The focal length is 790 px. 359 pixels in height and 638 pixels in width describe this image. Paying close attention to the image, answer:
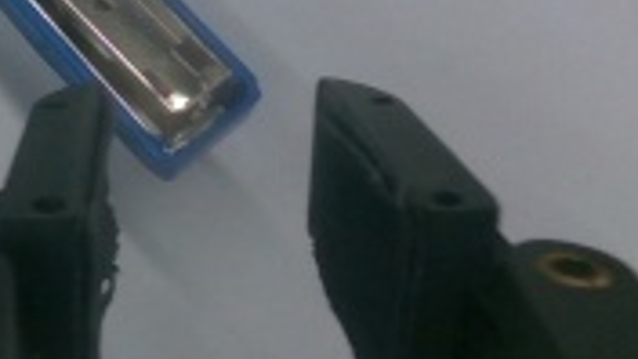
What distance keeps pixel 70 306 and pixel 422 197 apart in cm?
3.5

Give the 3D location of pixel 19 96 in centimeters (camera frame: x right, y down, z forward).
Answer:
(-6.5, -1.8, 16.4)

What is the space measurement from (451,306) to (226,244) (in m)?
0.094

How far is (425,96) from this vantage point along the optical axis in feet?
0.630

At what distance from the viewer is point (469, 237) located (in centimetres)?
7.8

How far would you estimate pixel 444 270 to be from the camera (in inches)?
3.09

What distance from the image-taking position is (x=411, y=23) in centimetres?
19.7

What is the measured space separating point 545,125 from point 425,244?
0.422 feet

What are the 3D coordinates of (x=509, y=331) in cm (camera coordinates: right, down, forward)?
(1.5, 1.2, 7.3)

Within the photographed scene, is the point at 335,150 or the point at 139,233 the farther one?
the point at 139,233

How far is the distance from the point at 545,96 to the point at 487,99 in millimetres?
14

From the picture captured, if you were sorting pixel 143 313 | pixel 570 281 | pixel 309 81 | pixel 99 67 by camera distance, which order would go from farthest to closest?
pixel 309 81, pixel 143 313, pixel 99 67, pixel 570 281

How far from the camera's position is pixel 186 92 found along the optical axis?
0.136 m

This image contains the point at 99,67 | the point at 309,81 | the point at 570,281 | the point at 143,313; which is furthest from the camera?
the point at 309,81

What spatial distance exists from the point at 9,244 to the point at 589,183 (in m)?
0.153

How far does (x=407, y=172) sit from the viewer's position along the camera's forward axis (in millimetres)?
82

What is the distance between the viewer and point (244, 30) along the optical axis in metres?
0.184

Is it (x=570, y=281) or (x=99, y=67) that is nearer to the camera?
(x=570, y=281)

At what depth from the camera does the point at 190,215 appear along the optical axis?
0.168 meters

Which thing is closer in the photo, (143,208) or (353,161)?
(353,161)

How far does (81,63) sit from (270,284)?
6.2 cm

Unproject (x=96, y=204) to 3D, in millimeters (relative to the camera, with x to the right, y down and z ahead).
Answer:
(-23, 3, 79)

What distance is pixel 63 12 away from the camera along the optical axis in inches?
5.38
